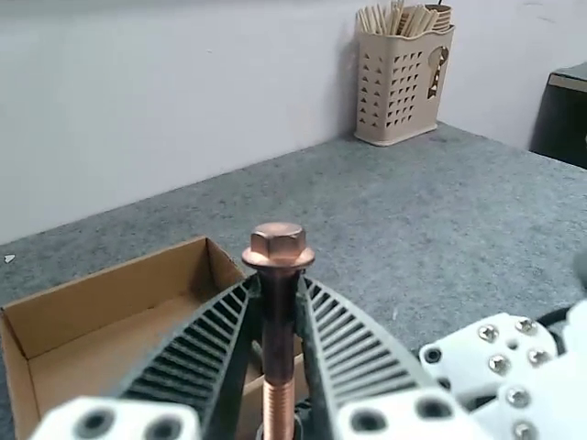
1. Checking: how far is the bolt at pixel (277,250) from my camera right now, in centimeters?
11.4
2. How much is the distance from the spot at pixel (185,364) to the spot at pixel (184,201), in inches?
16.7
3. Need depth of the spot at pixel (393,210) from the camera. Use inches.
18.9
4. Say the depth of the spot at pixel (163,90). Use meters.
0.441
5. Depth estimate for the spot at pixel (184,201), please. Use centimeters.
49.7
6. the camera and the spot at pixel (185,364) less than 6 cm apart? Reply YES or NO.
NO
